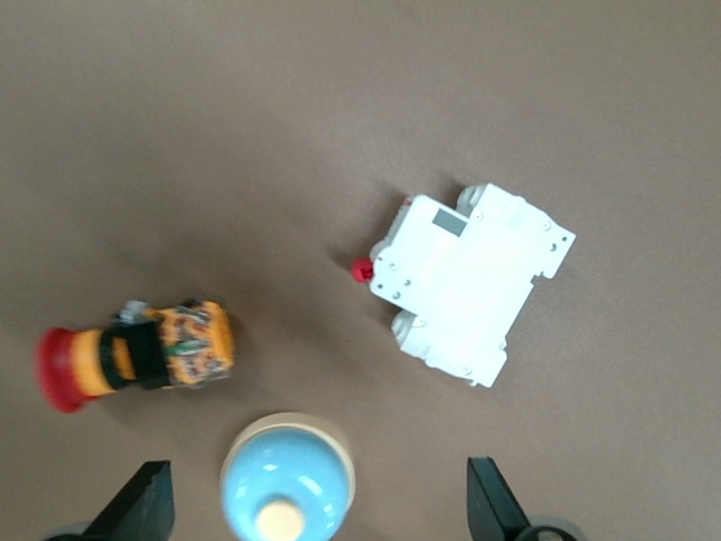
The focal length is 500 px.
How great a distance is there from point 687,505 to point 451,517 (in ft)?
0.408

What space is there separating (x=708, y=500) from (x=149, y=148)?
0.330 m

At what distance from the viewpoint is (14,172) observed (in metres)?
0.225

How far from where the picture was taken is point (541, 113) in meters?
0.231

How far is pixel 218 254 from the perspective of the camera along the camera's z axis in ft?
0.765

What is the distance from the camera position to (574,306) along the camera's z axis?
0.243 m

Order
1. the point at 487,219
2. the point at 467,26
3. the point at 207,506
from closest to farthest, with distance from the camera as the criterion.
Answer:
the point at 487,219 < the point at 467,26 < the point at 207,506

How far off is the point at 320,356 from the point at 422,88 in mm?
133

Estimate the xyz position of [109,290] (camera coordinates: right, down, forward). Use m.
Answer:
(-0.118, 0.009, 0.233)

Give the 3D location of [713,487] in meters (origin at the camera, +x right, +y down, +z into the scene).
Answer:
(0.184, 0.113, 0.257)

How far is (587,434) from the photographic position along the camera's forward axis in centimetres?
25.1

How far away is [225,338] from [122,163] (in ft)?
0.303

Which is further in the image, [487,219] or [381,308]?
[381,308]

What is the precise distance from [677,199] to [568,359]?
9.1 centimetres

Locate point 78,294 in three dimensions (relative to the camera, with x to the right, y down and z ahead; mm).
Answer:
(-133, 11, 233)

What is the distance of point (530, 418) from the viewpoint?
0.817ft

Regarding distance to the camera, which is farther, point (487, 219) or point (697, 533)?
point (697, 533)

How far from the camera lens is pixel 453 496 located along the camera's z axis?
0.830 feet

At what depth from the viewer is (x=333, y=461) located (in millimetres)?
228

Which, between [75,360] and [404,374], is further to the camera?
[404,374]

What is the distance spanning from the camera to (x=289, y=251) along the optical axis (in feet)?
0.769

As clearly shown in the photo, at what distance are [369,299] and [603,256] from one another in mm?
114

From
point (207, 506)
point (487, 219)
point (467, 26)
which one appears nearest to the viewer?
point (487, 219)
